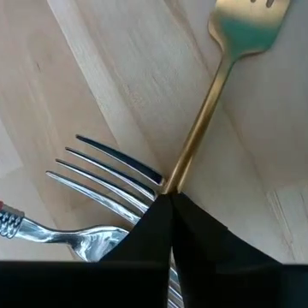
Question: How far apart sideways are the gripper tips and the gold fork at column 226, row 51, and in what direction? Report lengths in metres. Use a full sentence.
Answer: The left/right gap between the gripper fingers and the gold fork at column 226, row 51 measures 0.020 metres to the right.

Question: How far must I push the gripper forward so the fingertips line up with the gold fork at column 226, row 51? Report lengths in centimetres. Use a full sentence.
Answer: Ignoring sideways offset, the gold fork at column 226, row 51 is ahead of the fingertips along the approach axis by 1.2 centimetres.

